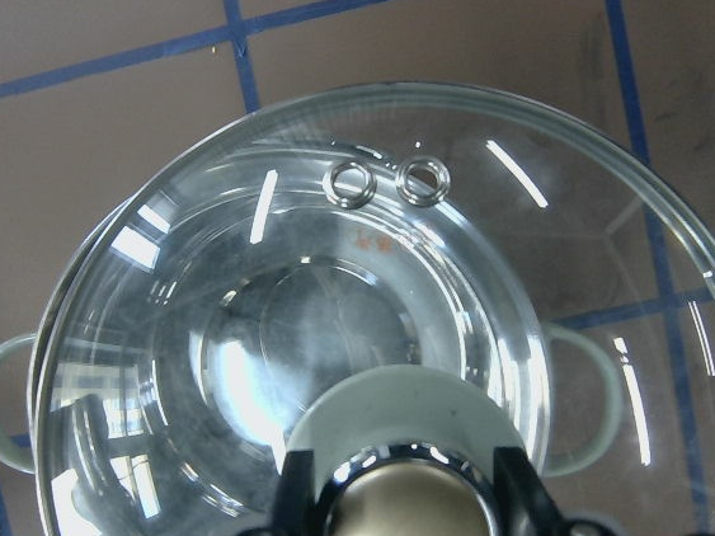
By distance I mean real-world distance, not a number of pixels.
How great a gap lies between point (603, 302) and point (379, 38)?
0.220 metres

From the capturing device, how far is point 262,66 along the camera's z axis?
0.388 m

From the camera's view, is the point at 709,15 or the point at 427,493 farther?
the point at 709,15

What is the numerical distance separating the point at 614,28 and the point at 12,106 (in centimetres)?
40.3

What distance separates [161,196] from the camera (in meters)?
0.208

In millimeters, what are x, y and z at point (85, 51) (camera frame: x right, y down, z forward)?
(-182, -145, 392)

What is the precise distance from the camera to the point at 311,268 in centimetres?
29.0

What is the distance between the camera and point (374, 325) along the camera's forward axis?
30.0 centimetres

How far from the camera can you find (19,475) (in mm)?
416

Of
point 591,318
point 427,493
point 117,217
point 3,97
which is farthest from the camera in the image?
point 3,97

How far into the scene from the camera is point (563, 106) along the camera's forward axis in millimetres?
381

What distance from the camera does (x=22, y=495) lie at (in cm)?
41.6

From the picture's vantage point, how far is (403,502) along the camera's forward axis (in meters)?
0.139

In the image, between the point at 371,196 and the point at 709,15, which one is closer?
the point at 371,196

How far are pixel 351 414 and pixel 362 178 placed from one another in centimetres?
9.9

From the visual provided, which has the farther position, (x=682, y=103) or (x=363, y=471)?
(x=682, y=103)

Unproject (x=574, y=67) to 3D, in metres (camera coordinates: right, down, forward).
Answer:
(0.141, -0.130, 0.379)

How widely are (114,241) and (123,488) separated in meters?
0.093

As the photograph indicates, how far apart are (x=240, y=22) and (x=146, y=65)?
69mm

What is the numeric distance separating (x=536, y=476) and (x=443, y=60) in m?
0.307

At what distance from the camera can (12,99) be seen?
397 millimetres

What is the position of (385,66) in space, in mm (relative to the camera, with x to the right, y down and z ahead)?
(18, -132, 384)

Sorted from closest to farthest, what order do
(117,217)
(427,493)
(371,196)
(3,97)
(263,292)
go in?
(427,493), (117,217), (371,196), (263,292), (3,97)
